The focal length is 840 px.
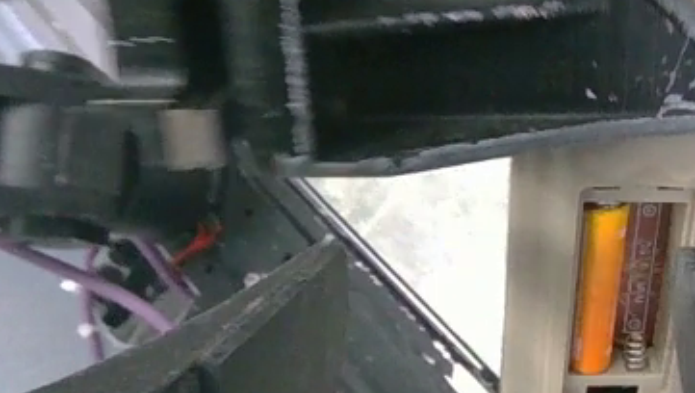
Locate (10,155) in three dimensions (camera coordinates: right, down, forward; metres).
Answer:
(-0.144, -0.019, 0.409)

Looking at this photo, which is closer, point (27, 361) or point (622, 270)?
point (622, 270)

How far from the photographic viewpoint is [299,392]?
12.7 cm

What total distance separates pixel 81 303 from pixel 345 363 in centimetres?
20.0

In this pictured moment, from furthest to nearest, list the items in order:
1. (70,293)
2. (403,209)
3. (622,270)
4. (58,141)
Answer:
(70,293), (403,209), (58,141), (622,270)

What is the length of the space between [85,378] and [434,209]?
0.349 meters

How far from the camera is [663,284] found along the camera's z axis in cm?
16.8

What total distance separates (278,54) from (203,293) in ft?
1.329

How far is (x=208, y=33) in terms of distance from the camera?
0.127 m

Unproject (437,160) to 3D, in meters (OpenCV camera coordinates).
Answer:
(0.015, -0.006, 0.138)

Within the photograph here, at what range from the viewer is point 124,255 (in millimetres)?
528

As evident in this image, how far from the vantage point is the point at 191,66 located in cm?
12.6

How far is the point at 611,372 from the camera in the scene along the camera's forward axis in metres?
0.180

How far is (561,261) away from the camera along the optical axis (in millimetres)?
165

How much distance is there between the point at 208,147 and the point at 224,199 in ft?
1.285

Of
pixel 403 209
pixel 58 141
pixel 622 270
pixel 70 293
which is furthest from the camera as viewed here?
pixel 70 293

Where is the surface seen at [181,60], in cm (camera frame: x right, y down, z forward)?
(-2.2, -1.9, 12.5)

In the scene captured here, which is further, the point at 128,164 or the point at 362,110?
the point at 128,164

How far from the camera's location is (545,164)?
15.6 centimetres

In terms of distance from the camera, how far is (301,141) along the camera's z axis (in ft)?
0.426

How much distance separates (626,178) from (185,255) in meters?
0.392

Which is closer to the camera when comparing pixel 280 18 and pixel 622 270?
pixel 280 18
